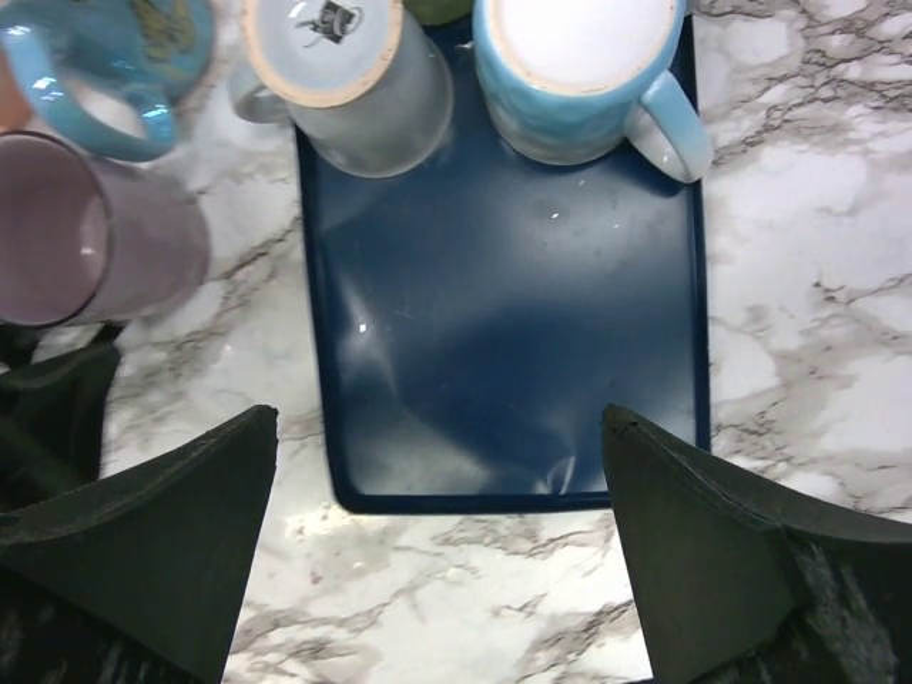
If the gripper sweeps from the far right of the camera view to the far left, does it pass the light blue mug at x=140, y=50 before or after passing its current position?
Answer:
After.
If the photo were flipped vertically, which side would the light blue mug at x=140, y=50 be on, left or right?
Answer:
Left.
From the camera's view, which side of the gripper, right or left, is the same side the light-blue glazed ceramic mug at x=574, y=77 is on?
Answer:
Right.
